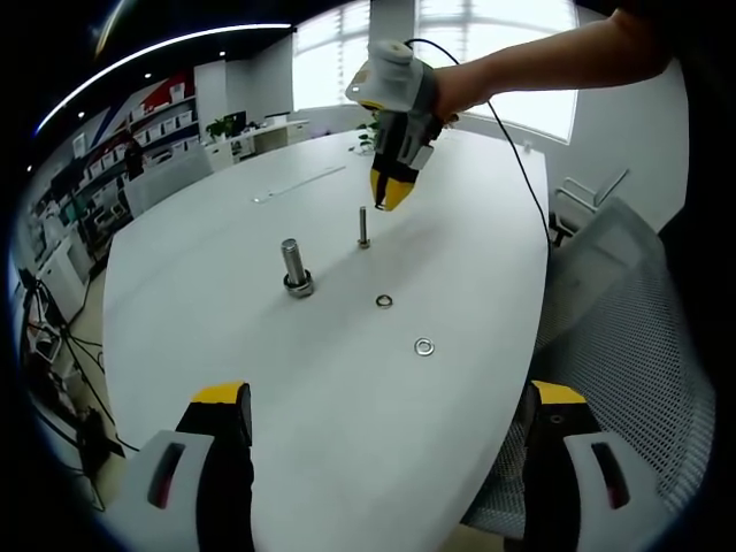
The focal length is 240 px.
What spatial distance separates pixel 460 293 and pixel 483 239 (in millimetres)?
150

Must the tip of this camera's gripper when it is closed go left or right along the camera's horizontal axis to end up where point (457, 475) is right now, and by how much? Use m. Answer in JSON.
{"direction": "right", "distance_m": 0.055}

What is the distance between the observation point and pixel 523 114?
5.979 feet

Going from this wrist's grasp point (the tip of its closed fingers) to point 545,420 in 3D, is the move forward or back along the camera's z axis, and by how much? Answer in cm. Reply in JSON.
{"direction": "back", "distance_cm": 5.1}

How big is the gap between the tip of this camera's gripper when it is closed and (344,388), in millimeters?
93

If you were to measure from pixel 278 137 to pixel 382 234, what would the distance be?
123.43 inches

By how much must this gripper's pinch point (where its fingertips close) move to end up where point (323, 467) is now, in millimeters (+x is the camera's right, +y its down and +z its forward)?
(-46, 81, 25)

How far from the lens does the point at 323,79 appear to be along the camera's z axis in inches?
109.63

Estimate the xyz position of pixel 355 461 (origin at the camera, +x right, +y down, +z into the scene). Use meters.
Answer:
(-0.018, 0.135, 0.146)

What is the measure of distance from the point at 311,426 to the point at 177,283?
31.3cm

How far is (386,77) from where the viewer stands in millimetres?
164

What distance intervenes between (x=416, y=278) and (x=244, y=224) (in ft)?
1.158

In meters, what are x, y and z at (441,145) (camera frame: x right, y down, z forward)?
(0.302, -0.675, 1.044)

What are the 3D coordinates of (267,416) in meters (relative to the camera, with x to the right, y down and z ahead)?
(-0.096, 0.115, 0.168)

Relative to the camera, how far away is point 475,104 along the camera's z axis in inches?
8.18

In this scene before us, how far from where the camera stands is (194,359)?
0.199 metres

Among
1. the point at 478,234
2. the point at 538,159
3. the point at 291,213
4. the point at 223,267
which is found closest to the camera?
the point at 223,267

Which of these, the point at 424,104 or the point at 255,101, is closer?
the point at 424,104

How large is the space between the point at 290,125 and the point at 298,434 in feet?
11.111

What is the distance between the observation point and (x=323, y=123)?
10.635ft

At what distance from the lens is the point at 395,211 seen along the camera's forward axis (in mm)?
449

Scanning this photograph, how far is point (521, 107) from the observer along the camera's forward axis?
5.880ft

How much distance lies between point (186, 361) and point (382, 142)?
1.143 feet

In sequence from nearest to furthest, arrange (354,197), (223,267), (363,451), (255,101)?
1. (363,451)
2. (223,267)
3. (354,197)
4. (255,101)

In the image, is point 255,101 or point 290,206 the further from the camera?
point 255,101

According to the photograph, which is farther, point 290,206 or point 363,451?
point 290,206

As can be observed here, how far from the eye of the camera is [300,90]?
2.973 m
